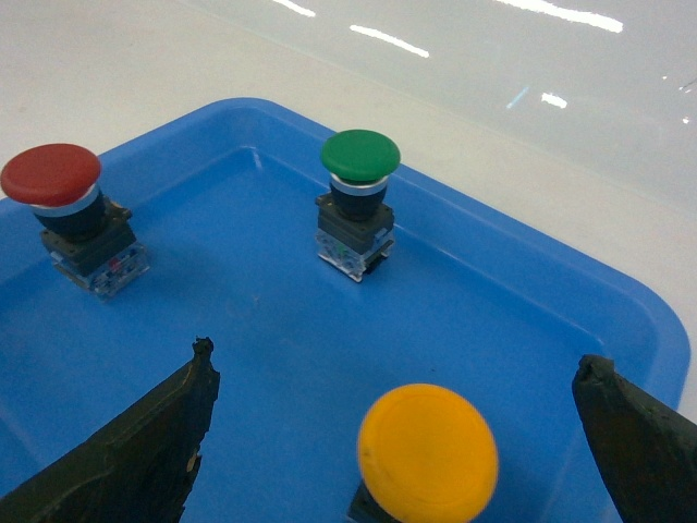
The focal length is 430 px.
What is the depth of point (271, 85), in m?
0.410
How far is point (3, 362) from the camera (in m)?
0.205
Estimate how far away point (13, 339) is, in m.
0.214
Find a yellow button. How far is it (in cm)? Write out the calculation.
Position in the image: (428, 447)
Edges: (358, 453), (497, 453)
Size in pixels = 497 - 358 = 139 px
True size ≈ 3.8 cm
Depth = focal length × true size / size in pixels = 430 × 3.8 / 139 = 11.8 cm
